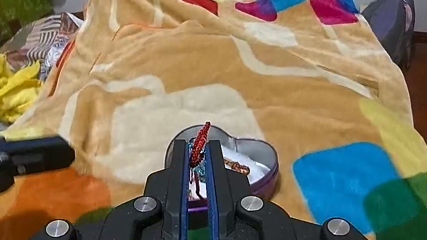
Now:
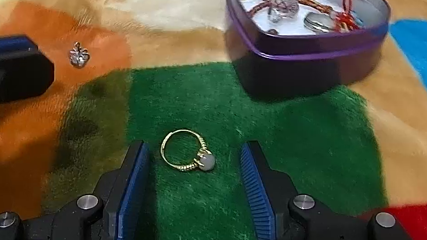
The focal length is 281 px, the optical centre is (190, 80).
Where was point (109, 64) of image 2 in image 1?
[98, 203]
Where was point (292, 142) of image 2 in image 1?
out of view
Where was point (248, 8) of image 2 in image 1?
hidden
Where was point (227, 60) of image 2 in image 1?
hidden
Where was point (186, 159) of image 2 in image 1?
out of view
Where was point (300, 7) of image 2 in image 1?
hidden
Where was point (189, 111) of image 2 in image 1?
hidden
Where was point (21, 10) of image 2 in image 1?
hidden
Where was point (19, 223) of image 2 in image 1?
on the gripper
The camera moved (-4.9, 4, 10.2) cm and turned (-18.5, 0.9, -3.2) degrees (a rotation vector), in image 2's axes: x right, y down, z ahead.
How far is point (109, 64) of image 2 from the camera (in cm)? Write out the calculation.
Same point in image 1: (98, 203)
Lens distortion: too large to triangulate
Depth ≈ 15.7 cm
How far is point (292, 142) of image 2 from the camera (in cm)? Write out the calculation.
Same point in image 1: out of view, so can't triangulate
Depth ≈ 11.6 cm
